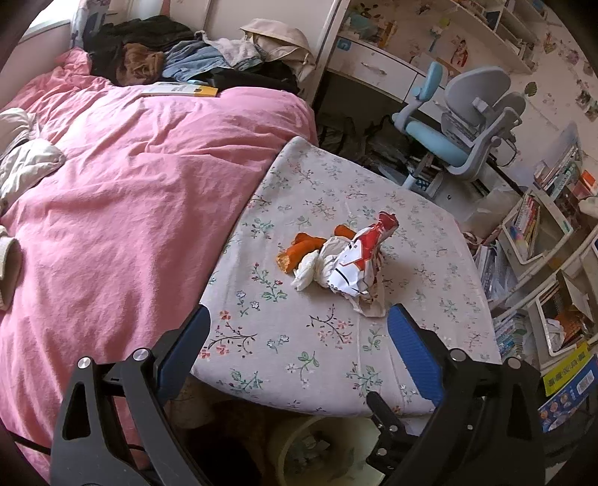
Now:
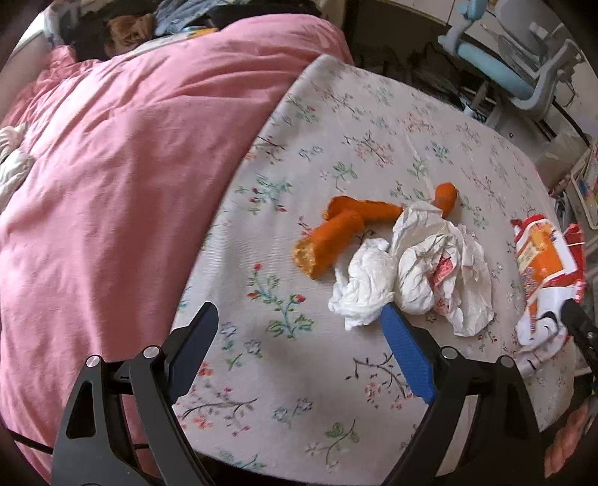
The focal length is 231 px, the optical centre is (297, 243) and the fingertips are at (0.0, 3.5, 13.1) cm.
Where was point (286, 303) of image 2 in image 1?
[272, 284]
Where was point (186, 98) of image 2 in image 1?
[211, 158]
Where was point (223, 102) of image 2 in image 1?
[235, 167]
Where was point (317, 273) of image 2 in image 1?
[289, 271]
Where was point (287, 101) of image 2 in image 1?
[272, 173]
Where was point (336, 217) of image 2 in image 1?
[300, 242]
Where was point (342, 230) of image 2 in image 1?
[303, 249]
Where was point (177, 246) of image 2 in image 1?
[209, 248]
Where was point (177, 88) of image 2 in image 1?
[203, 147]
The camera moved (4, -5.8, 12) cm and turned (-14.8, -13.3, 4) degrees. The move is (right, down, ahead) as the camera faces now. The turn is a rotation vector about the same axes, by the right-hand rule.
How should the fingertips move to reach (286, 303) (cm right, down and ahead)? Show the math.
In image 1: (272, 284)
Lens distortion: small
Corrected for the turn = (272, 284) rotated by (14.8, 13.3, -4) degrees = (327, 223)
Disparity in y = 223 - 303 = -80 px
Pixels from centre = 223 - 243 = -20 px
Depth = (focal length * move down - pixels from centre * move ahead) / disparity = (231 * (-5.8) - (-20) * 12) / (-80) = (-1339.8 - (-240)) / (-80) = -1099.8 / (-80) = 13.7 cm
Right of the camera = (x - centre x) * depth / focal length = (286 - 297) * 13.7 / 231 = -0.7 cm
Down from the camera = (y - centre y) * depth / focal length = (303 - 243) * 13.7 / 231 = 3.6 cm
From the fingertips = (right, down, depth) - fingertips = (-0.7, 3.6, 13.7) - (0.0, 3.5, 13.1) = (-0.7, 0.1, 0.6) cm
Would the fingertips close on that exact spot? maybe
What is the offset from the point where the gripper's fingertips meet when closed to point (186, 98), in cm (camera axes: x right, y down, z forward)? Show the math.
In image 1: (211, 158)
Lens distortion: too large to triangulate
Depth by eye: about 17.5 cm
Right of the camera: about -10.9 cm
Down from the camera: about -14.4 cm
From the fingertips = (right, down, depth) - fingertips = (-10.9, -14.4, 17.5) - (0.0, 3.5, 13.1) = (-10.9, -17.9, 4.4) cm
Would the fingertips close on that exact spot? no
